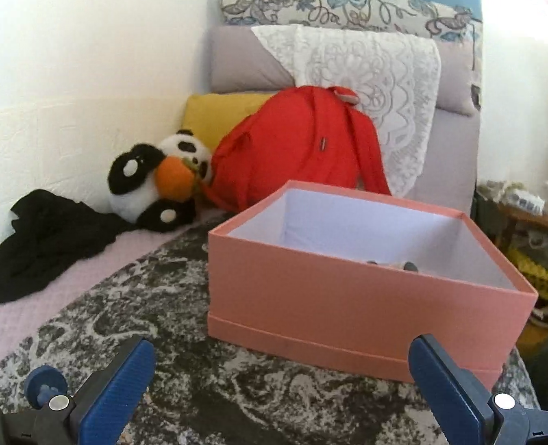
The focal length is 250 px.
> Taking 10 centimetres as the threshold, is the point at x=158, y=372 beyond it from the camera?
Yes.
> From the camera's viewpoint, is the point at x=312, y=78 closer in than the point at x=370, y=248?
No.
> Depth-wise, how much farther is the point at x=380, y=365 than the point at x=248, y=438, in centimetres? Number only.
6.6
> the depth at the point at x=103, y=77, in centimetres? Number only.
50.8
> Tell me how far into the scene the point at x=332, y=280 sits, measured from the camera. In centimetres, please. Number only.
23.5
